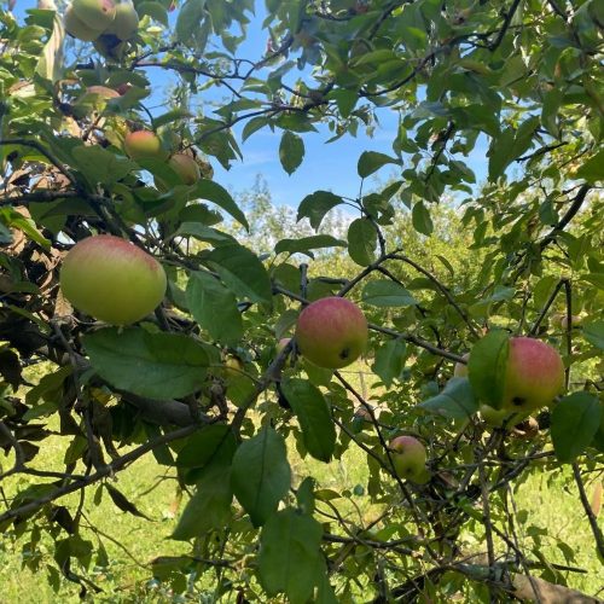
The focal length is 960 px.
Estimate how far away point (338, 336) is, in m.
0.712
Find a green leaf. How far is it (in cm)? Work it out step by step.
Position in the image: (147, 361)
Opposite edges: (85, 347), (204, 373)
Apparent size = √((204 - 85)² + (373 - 347)²) = 122 px
Physical size ≈ 8.0 cm
Depth = focal length × physical size / apparent size = 960 × 8.0 / 122 = 63.0 cm
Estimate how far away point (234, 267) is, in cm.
65.2
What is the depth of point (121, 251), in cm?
65.9
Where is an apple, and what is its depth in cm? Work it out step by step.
Position in the image: (112, 279)
Opposite edges: (63, 263), (163, 295)
Apparent size = √((163 - 63)² + (295 - 263)²) = 105 px
Physical size ≈ 7.2 cm
Depth = focal length × physical size / apparent size = 960 × 7.2 / 105 = 65.8 cm
